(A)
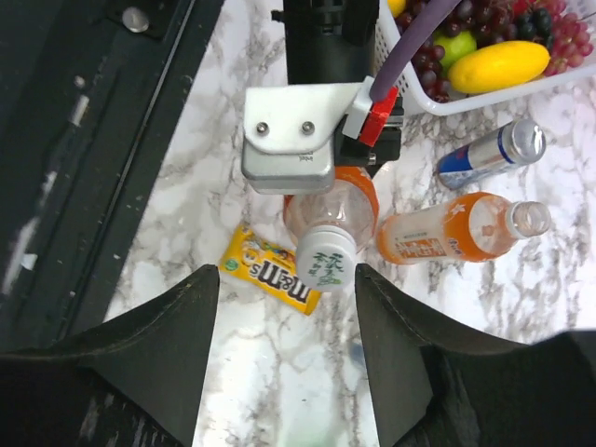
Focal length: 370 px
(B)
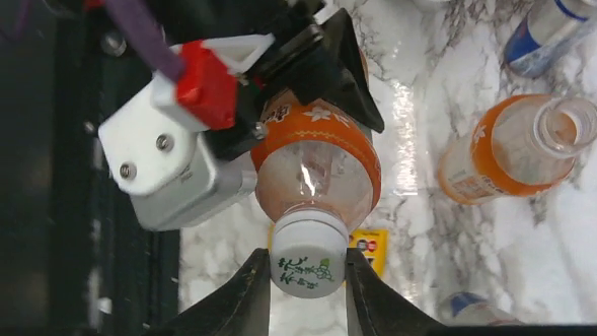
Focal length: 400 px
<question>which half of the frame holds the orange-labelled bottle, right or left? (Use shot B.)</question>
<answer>right</answer>
